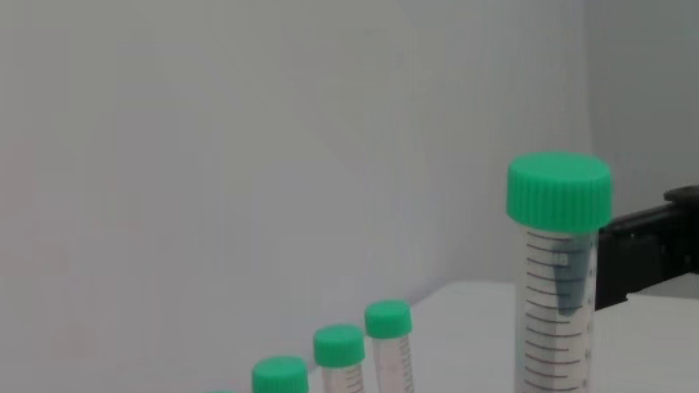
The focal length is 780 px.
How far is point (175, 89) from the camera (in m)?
0.515
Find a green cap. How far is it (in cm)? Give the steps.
Position in the image: (386, 316)
Opposite edges: (366, 319), (411, 319)
Size in pixels = 411 − 366 = 45 px
True size ≈ 2.1 cm
Distance from the camera = focal length × true size / size in pixels = 780 × 2.1 / 45 = 36.4 cm
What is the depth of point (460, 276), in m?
0.781
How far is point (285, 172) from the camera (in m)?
0.594
